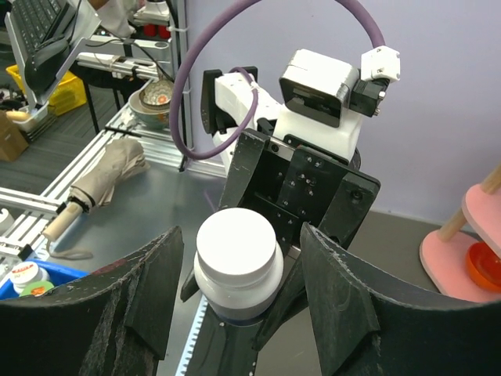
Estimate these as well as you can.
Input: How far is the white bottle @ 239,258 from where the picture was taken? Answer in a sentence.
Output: The white bottle @ 239,258 sits 6 inches from the camera.
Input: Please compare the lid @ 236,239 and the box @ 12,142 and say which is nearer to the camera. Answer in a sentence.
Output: Depth-wise, of the lid @ 236,239 and the box @ 12,142, the nearer is the lid.
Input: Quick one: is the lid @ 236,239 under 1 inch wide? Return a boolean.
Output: false
